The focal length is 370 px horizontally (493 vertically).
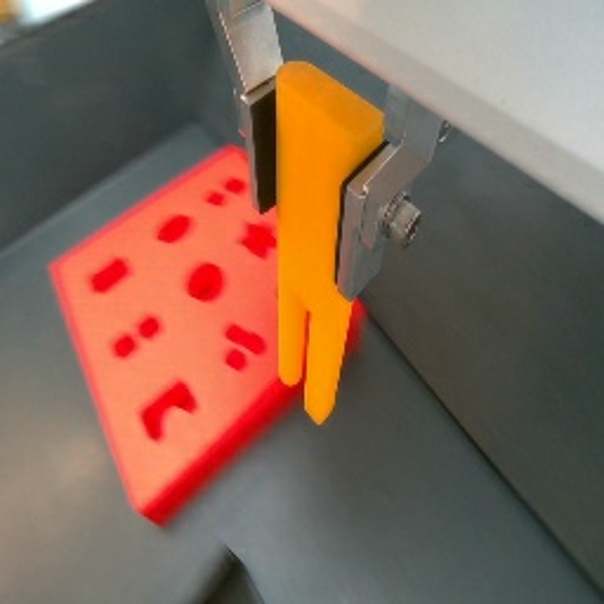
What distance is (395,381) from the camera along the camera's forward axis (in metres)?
0.369

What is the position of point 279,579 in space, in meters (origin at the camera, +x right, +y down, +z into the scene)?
(-0.013, 0.171, 0.300)

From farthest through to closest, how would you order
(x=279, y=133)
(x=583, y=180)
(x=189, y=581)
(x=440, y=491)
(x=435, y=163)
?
(x=435, y=163) > (x=440, y=491) > (x=189, y=581) > (x=279, y=133) > (x=583, y=180)

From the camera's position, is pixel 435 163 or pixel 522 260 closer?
pixel 522 260

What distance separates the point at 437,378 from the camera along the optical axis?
352 millimetres

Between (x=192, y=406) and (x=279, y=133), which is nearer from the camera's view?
(x=279, y=133)

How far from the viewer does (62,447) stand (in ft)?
1.153

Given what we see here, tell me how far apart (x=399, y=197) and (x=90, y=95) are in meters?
0.481

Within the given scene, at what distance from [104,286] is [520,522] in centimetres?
42.4

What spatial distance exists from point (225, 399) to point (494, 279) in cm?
24.5

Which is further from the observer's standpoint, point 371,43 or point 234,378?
point 234,378

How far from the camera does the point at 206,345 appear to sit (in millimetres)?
336

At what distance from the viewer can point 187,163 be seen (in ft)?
1.696

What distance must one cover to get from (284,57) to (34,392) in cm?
39.8

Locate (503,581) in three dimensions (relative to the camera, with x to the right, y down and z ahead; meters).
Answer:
(0.168, 0.169, 0.293)

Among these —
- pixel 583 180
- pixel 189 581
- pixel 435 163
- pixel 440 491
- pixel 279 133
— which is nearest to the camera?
pixel 583 180

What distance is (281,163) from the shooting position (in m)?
0.139

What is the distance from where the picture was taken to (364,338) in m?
0.390

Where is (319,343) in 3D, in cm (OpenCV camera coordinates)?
(1.2, 1.5, 18.0)

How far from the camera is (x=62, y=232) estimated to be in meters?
0.470

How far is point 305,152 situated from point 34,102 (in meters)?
0.446

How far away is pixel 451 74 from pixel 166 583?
0.339 metres

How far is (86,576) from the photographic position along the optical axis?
0.305 metres
